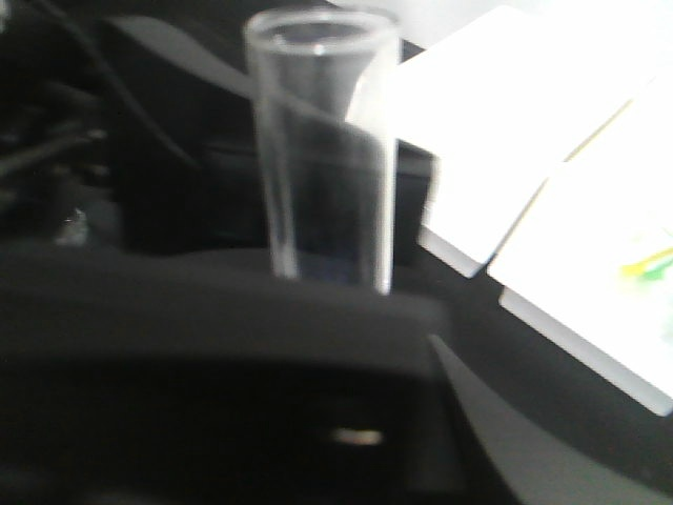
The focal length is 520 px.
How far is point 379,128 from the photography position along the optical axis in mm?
93

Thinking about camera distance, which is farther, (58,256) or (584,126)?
(584,126)

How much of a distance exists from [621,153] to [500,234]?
0.127 m

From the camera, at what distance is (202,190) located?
146 mm

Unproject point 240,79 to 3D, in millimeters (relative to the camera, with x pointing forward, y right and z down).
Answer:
(139, -25, -42)

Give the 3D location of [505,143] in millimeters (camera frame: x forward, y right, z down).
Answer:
(534, 172, -95)

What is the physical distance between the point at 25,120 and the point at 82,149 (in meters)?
0.017

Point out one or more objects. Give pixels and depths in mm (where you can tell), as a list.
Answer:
- clear glass test tube (323, 157)
- black counter (473, 289): 436 mm

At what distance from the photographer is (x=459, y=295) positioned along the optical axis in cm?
43.4

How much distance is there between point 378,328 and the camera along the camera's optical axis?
0.060 metres

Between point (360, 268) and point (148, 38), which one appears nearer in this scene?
point (360, 268)

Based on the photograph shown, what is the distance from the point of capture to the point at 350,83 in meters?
0.089

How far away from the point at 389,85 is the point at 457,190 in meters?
0.390

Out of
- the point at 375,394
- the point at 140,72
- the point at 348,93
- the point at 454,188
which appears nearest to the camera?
the point at 375,394

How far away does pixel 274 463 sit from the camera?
0.063m

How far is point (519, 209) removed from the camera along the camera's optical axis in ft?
1.217

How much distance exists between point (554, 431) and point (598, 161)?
0.641 feet

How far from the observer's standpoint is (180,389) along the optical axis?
0.055 m
